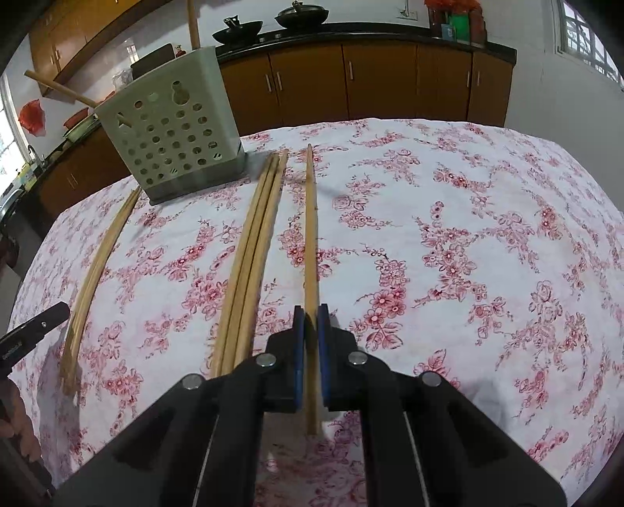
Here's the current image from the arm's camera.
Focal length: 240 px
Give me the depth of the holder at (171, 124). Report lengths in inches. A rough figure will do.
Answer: 7
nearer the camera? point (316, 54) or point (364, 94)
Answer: point (316, 54)
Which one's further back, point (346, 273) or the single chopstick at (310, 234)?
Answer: single chopstick at (310, 234)
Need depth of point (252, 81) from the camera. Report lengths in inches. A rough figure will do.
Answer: 40
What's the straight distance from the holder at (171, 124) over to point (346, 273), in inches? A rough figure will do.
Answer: 8
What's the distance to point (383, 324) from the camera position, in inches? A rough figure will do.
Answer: 5
